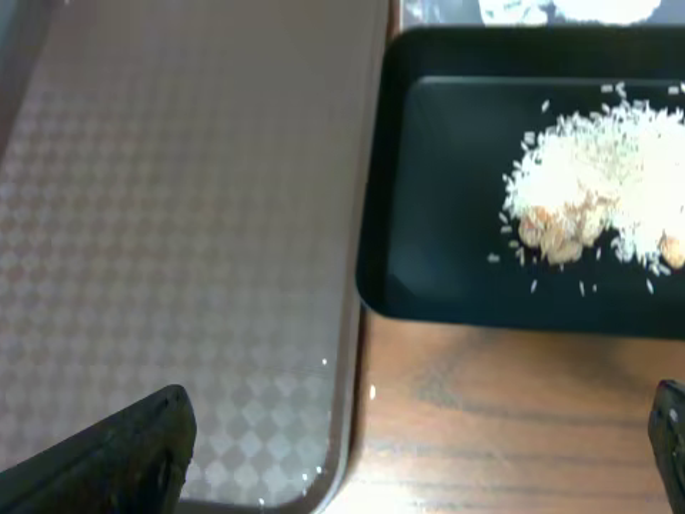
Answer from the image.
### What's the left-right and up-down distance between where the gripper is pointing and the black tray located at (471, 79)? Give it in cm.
right: 3.9, up: 4.9

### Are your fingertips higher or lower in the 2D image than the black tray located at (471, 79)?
lower

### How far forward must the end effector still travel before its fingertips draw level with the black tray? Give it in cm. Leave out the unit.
26.9

